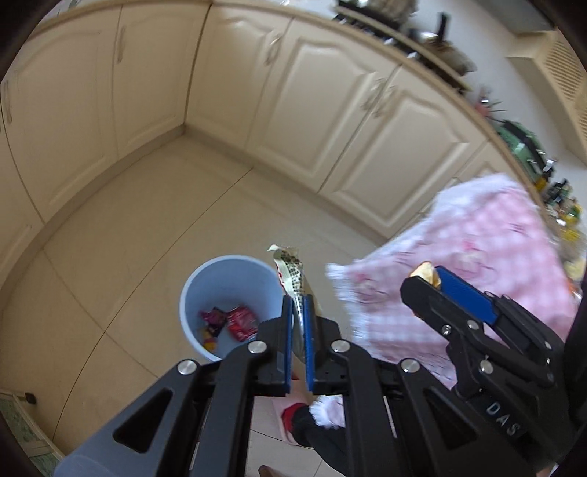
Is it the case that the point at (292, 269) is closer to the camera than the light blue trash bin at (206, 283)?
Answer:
yes
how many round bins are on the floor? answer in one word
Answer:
one
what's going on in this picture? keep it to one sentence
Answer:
a black gripper is holding a crumpled wrapper near a small round bin on a tiled kitchen floor, with cream cabinets behind and a table with a checked cloth on the right.
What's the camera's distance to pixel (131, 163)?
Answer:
797 millimetres
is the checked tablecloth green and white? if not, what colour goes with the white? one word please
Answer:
pink
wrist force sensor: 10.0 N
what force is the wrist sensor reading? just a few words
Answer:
10.0 N
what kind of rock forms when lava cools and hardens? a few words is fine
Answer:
igneous rock
